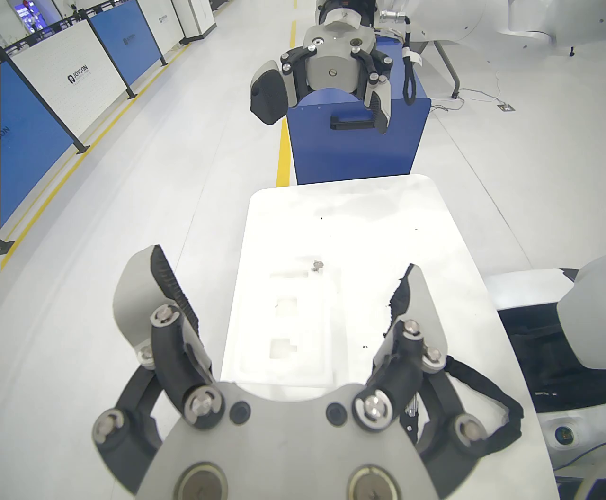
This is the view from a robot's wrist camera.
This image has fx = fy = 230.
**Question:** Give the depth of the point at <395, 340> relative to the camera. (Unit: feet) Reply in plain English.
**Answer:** The z-distance from the camera to the point at <395, 340> is 0.3 feet.

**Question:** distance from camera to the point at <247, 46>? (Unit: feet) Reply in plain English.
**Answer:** The z-distance from the camera to the point at <247, 46> is 12.5 feet.

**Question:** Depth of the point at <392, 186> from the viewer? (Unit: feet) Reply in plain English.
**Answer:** In this image, the depth of the point at <392, 186> is roughly 2.3 feet.

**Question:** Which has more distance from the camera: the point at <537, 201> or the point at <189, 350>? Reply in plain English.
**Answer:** Looking at the point at <189, 350> and the point at <537, 201>, the one further back is the point at <537, 201>.

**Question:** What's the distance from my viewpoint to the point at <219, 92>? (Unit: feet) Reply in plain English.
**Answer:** The camera is separated from the point at <219, 92> by 9.3 feet.

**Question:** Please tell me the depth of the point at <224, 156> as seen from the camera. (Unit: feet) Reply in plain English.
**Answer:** The point at <224, 156> has a depth from the camera of 6.7 feet.

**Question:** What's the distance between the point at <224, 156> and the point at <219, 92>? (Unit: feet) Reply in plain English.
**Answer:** From the point at <224, 156> to the point at <219, 92> it is 4.9 feet.

